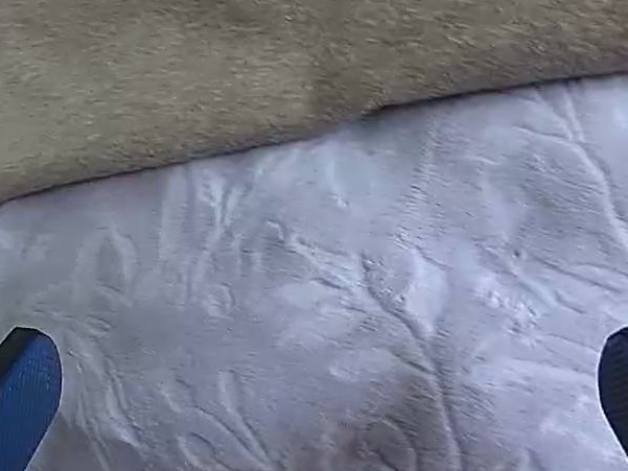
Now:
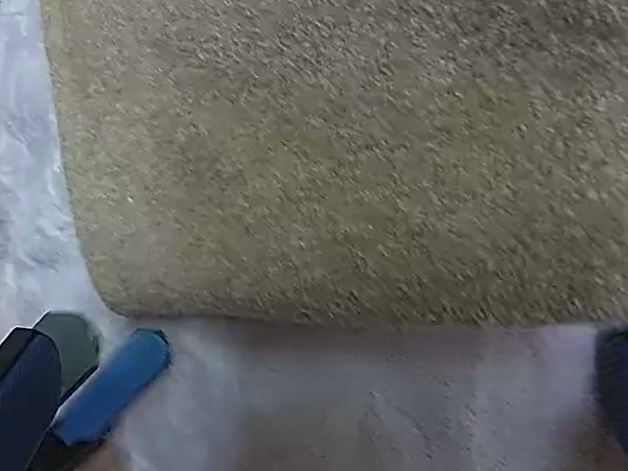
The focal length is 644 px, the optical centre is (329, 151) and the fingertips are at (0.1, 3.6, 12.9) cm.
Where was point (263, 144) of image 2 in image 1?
[78, 77]
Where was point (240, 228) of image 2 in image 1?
[55, 123]
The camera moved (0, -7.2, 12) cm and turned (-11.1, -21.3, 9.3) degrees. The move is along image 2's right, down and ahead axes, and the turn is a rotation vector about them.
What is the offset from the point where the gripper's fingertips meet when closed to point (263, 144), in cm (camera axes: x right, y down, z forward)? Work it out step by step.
Match in image 1: (78, 77)
Lens distortion: noticeable, but triangulation still works here
Corrected for the turn = (78, 77) rotated by (11.1, 21.3, -9.3) degrees = (306, -23)
Shift in y = -23 - 144 = -167 px
Pixels from centre = -23 - 151 = -174 px
Depth = (focal length * move down - pixels from centre * move ahead) / shift = (644 * (-7.2) - (-174) * 12) / (-167) = (-4636.8 - (-2088)) / (-167) = -2548.8 / (-167) = 15.3 cm
Right of the camera = (x - centre x) * depth / focal length = (263 - 329) * 15.3 / 644 = -1.6 cm
Down from the camera = (y - centre y) * depth / focal length = (144 - 151) * 15.3 / 644 = -0.2 cm
From the fingertips = (right, down, depth) - fingertips = (-1.6, -0.2, 15.3) - (0.1, 3.6, 12.9) = (-1.7, -3.8, 2.4) cm
Between the fingers? no
